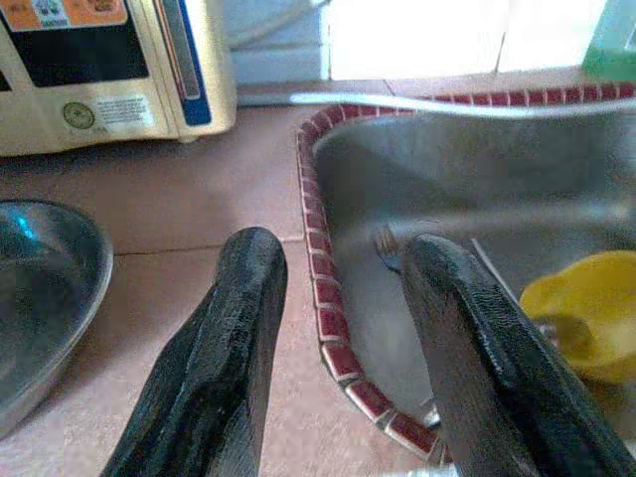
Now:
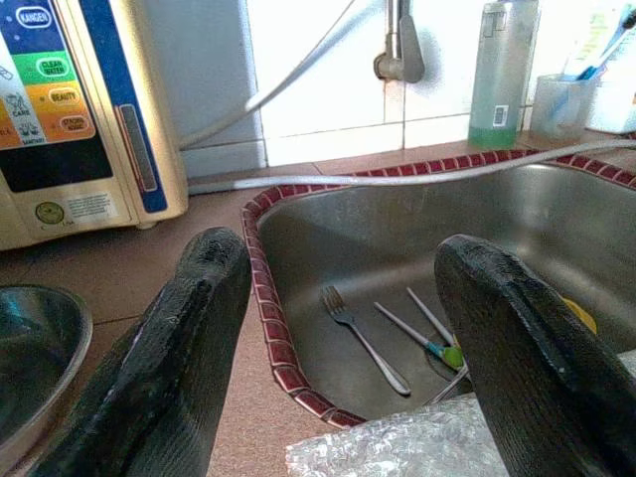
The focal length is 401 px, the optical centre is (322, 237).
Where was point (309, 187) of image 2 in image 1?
[377, 109]
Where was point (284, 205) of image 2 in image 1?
[346, 128]
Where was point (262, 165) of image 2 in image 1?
[324, 77]
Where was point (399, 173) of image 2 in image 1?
[489, 102]
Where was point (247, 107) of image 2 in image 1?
[313, 2]
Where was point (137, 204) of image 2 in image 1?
[177, 113]
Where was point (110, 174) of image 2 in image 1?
[146, 73]
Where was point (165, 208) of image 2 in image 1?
[209, 121]
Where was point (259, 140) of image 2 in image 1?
[324, 45]
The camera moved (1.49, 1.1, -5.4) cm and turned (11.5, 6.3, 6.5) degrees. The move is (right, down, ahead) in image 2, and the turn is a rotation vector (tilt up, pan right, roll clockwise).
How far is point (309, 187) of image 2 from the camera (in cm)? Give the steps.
Match in image 1: (377, 109)
Lens distortion: small
With the camera's turn undone = (377, 109) rotated by (-11.5, -6.3, -6.5) degrees = (322, 191)
Disparity in x = 322 − 309 = 13 px
Pixels from centre = 322 − 322 = 0 px
Depth = (focal length × move right − pixels from centre × move ahead) ÷ disparity = (401 × 1.49 − 0 × (-5.4)) ÷ 13 = (597.49 − 0) ÷ 13 = 597.49 ÷ 13 = 46.0 cm
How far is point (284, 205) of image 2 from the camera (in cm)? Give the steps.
Match in image 1: (346, 128)
Lens distortion: small
With the camera's turn undone = (346, 128) rotated by (-11.5, -6.3, -6.5) degrees = (294, 211)
Disparity in x = 294 − 284 = 10 px
Pixels from centre = 294 − 322 = -28 px
Depth = (focal length × move right − pixels from centre × move ahead) ÷ disparity = (401 × 1.49 − (-28) × (-5.4)) ÷ 10 = (597.49 − 151.2) ÷ 10 = 446.29 ÷ 10 = 44.6 cm
